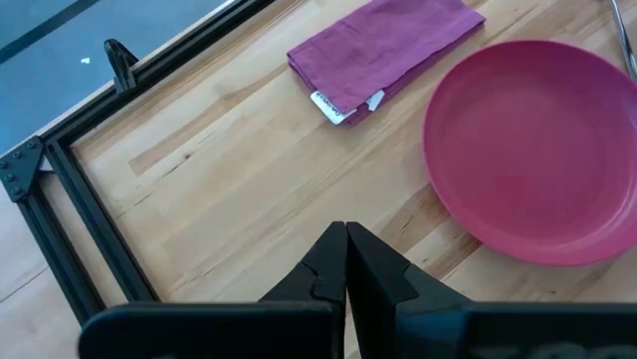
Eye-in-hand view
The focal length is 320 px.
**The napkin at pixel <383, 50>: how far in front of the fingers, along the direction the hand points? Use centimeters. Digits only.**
34.2

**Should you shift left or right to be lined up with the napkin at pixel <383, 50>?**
right

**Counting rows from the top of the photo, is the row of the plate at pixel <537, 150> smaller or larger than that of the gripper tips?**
smaller

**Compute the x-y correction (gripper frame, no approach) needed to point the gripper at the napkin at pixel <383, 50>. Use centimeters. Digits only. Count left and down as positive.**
[-6.8, -7.3]

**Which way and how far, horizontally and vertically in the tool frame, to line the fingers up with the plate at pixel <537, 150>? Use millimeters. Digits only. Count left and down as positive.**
[-237, 35]

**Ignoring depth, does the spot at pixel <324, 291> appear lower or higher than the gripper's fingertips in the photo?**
lower

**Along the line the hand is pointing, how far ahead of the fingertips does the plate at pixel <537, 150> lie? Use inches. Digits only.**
10.3

